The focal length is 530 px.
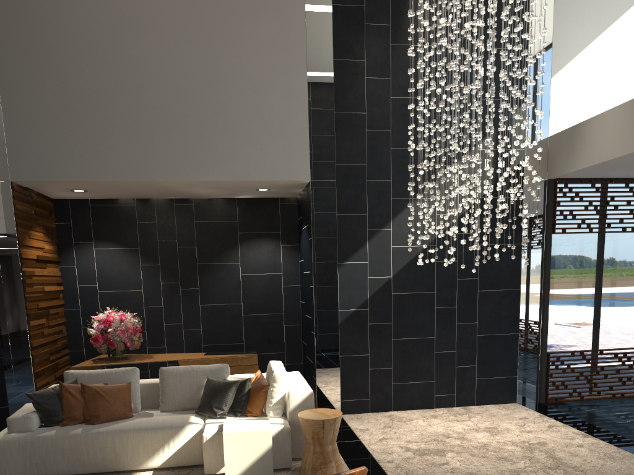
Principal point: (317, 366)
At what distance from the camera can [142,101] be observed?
5.73 meters

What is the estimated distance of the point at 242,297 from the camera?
24.5 ft

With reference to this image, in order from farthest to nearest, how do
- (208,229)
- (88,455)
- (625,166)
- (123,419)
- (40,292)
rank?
(208,229)
(40,292)
(625,166)
(123,419)
(88,455)

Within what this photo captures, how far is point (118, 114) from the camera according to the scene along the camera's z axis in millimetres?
5709

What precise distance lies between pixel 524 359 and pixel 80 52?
243 inches

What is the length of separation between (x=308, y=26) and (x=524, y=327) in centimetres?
435

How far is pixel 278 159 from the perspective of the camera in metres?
6.03

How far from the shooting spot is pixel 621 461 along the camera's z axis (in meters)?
4.76

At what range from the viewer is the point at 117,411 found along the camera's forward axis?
5.00m

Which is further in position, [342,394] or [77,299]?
[77,299]

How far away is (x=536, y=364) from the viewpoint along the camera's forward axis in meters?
6.91

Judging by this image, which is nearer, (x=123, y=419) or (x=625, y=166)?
(x=123, y=419)

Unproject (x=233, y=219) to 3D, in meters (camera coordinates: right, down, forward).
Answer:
(-1.14, -1.99, 7.30)

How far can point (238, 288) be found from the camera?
7.45 m

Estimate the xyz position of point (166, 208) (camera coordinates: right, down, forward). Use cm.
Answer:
(-201, -210, 715)

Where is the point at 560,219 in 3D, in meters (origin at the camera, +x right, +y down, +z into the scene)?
(2.98, -1.79, 6.53)

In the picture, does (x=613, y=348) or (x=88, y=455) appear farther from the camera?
(x=613, y=348)

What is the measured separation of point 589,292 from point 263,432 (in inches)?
192

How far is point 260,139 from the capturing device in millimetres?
5967

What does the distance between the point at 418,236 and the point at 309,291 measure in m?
1.53

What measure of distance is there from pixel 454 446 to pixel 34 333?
4.76 metres

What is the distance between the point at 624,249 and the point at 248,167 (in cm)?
484

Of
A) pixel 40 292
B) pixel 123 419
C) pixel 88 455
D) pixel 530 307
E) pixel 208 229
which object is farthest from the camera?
pixel 208 229
